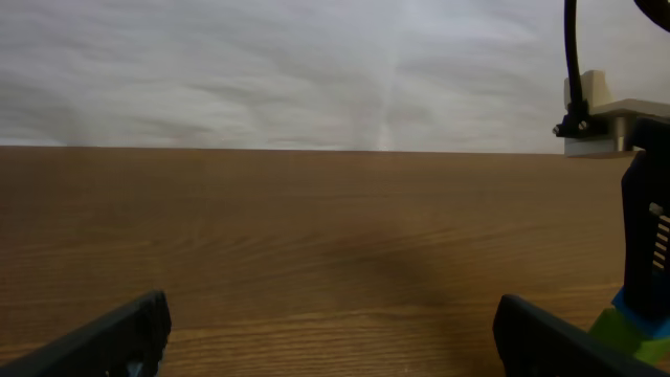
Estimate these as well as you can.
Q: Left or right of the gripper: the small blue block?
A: right
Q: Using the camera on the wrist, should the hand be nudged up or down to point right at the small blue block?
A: down
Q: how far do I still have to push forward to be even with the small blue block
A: 92 millimeters
